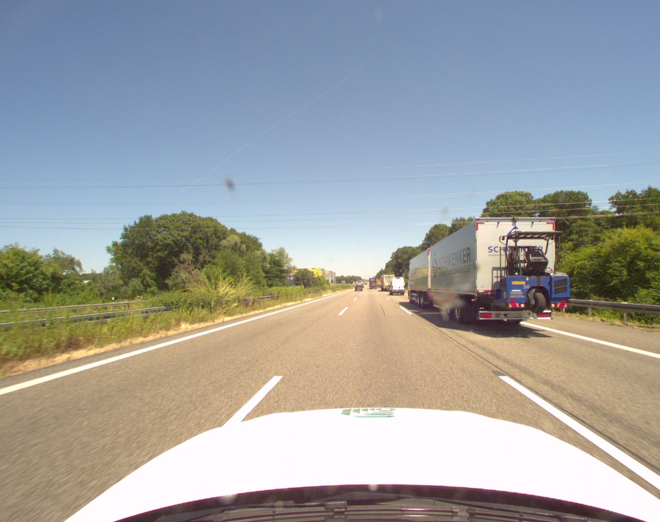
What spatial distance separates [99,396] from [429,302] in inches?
661

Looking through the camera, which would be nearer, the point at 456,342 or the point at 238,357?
the point at 238,357

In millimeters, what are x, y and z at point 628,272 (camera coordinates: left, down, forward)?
(-14708, 531, 14889)

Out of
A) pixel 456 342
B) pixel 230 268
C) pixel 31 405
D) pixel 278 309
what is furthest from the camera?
pixel 230 268

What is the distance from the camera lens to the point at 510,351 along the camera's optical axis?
6993 millimetres

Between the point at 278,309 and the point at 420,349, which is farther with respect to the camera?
the point at 278,309

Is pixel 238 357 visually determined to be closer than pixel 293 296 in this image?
Yes

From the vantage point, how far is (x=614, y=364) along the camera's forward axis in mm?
5545

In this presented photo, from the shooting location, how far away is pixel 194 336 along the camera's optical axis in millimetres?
10670

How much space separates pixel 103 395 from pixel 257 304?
1627 centimetres

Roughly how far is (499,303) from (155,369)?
29.7ft

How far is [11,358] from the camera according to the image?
6.95 meters

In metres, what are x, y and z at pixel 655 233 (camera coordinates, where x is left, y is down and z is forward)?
(-15.94, -1.35, 14.78)

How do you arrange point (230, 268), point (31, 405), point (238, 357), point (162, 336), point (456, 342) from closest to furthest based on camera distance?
point (31, 405), point (238, 357), point (456, 342), point (162, 336), point (230, 268)

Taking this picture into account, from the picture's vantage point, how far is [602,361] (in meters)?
5.75

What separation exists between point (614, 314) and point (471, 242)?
33.0 feet

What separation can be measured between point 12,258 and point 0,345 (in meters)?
31.7

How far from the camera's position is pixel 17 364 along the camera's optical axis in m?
7.29

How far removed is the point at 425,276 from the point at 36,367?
1686 cm

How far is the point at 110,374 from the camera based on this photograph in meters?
6.27

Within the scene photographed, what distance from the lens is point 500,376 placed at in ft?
16.5

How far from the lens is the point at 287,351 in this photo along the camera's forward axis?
305 inches

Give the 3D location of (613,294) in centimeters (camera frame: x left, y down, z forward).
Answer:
(-1481, 168, 1580)
